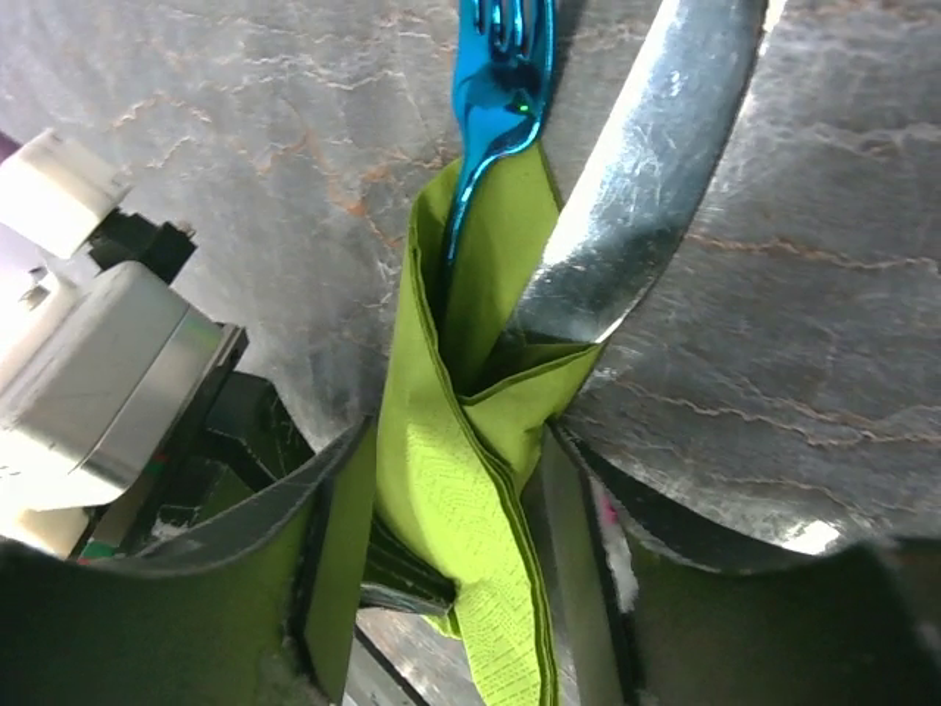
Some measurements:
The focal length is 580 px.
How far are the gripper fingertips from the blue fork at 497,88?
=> Roughly 82 millimeters
